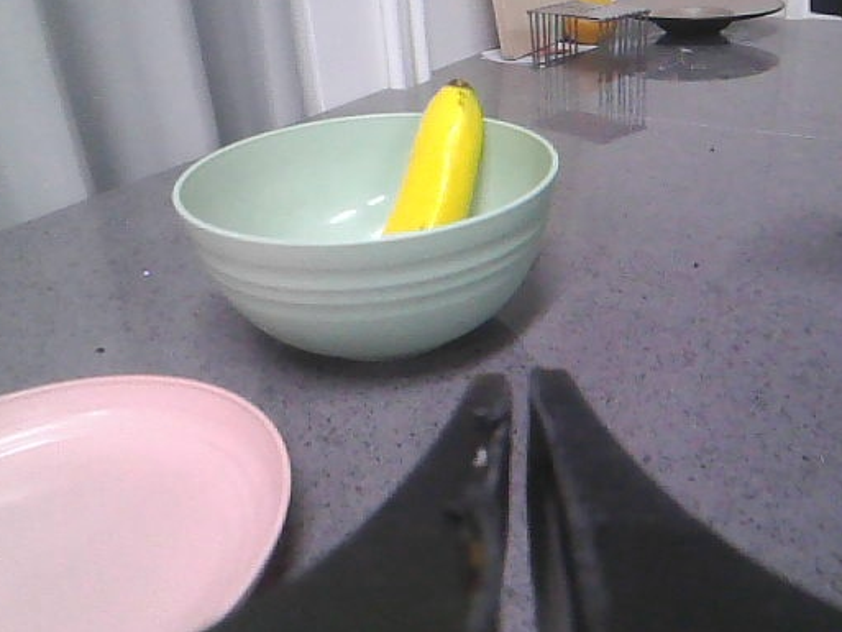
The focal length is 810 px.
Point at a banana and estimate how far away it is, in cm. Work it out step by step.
Pixel: (435, 196)
Opposite edges: (413, 153), (477, 174)
Span in the image = √((477 - 413)² + (174 - 153)²) = 67 px
Physical span ≈ 4.0 cm
Depth = focal length × physical span / span in the image = 810 × 4.0 / 67 = 48.4 cm
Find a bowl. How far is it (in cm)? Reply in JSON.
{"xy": [286, 209], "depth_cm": 48.8}
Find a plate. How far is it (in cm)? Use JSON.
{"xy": [140, 488], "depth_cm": 33.7}
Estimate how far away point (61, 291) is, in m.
0.502
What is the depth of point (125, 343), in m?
0.446
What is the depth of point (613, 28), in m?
1.116
